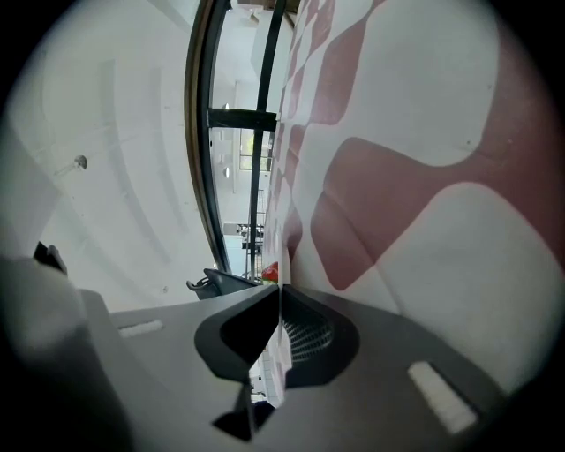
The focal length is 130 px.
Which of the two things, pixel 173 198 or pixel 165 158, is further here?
pixel 173 198

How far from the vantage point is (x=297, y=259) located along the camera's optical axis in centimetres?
15.7

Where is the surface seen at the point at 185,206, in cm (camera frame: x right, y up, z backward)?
(-365.8, 62.2, -432.8)

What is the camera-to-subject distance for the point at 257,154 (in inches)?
17.83

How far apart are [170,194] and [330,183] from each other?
16.671 ft

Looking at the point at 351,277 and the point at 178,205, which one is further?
the point at 178,205

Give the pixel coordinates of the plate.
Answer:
(280, 357)

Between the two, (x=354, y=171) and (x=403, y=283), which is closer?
(x=403, y=283)

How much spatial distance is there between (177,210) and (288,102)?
5.26 meters

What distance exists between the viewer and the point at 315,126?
114 mm

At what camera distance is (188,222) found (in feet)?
15.08

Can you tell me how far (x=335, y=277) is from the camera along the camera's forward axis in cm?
8.6

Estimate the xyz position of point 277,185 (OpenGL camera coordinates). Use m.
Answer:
(-0.014, 0.084, -0.296)

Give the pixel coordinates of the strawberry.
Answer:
[273,272]

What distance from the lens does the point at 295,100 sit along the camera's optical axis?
0.572ft

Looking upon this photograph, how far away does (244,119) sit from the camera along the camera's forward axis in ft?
1.19

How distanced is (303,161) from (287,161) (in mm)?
80

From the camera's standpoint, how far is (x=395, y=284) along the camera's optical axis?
0.140ft

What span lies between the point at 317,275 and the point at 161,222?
488.7cm
